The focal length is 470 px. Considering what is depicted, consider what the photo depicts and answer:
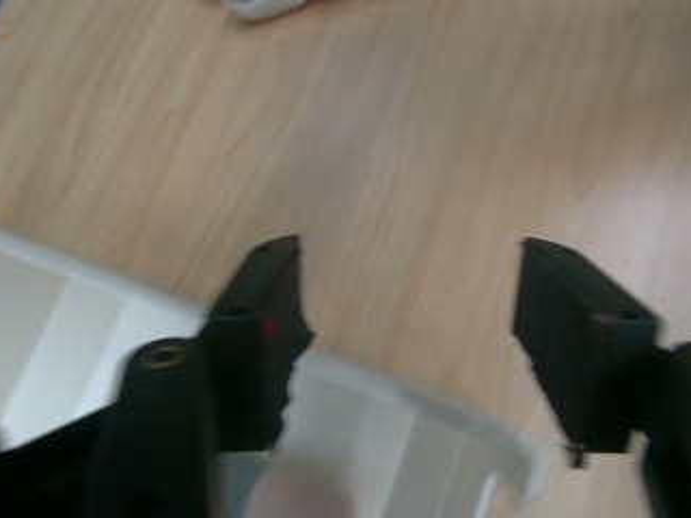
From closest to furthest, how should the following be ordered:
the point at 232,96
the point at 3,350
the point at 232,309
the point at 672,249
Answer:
the point at 232,309 < the point at 672,249 < the point at 3,350 < the point at 232,96

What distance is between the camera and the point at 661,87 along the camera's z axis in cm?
27.9

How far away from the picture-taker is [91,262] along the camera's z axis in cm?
32.4

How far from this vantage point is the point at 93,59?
0.37 m

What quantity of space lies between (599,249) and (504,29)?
16.0 cm

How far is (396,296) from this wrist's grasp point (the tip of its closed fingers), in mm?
168

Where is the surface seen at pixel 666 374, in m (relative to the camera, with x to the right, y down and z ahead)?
(0.048, 0.017, 0.067)

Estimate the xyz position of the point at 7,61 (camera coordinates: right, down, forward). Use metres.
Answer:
(-0.268, -0.157, 0.383)

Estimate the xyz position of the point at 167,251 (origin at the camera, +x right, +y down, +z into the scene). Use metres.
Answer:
(-0.117, -0.005, 0.315)

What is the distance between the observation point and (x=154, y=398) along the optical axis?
2.48 inches

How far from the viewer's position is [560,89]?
0.29m

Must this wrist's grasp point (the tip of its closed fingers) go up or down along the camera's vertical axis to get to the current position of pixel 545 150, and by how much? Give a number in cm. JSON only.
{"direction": "up", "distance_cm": 7.5}

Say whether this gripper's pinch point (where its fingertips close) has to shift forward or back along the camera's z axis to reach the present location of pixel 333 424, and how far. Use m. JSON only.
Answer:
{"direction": "forward", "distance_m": 0.151}

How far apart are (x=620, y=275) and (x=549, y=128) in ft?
0.33

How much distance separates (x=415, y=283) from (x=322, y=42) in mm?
186

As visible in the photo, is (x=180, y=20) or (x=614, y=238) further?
(x=180, y=20)

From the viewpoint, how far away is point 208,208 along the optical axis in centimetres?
31.7

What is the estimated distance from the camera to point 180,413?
0.06 m

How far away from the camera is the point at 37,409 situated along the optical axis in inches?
11.71

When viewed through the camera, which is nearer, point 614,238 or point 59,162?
point 614,238

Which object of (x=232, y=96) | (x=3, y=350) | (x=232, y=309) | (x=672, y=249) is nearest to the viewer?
(x=232, y=309)

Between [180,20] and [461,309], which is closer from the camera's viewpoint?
[461,309]

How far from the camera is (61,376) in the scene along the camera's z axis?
301 millimetres

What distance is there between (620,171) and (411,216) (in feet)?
0.42

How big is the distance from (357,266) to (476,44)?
0.558 ft

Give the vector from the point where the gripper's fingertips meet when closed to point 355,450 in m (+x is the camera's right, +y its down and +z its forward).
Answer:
(-0.009, 0.098, 0.145)

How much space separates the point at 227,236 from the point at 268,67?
126 mm
